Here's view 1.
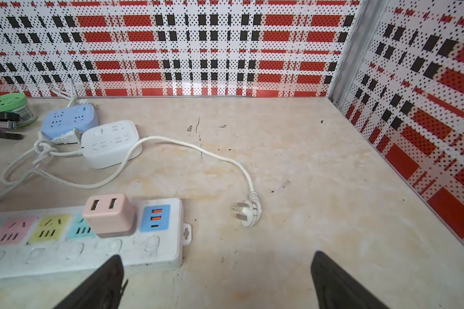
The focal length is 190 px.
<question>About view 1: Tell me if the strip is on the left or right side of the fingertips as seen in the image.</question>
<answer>left</answer>
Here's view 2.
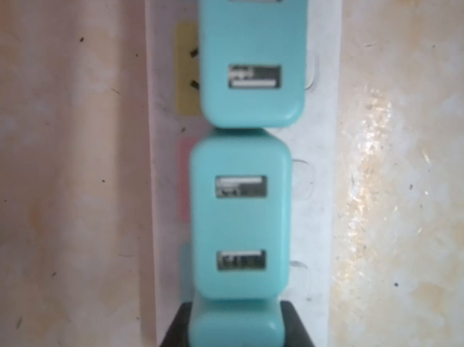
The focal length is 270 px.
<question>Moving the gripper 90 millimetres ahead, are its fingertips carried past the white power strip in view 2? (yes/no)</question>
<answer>Yes.</answer>
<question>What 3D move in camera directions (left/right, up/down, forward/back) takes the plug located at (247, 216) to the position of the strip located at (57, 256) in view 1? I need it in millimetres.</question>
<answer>left: 214, then down: 29, then back: 46</answer>
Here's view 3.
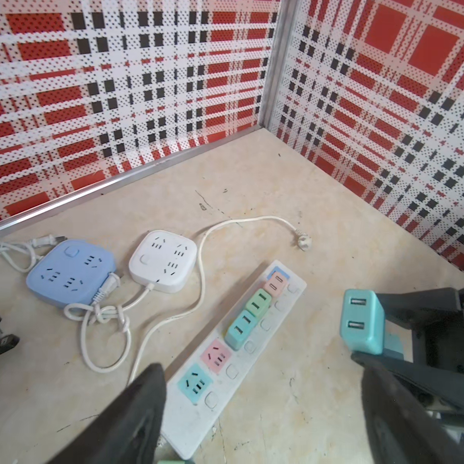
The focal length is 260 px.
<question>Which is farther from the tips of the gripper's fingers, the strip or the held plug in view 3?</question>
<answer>strip</answer>
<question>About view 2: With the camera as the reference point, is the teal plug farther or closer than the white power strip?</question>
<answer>closer</answer>
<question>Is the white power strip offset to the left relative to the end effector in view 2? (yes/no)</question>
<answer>Yes.</answer>
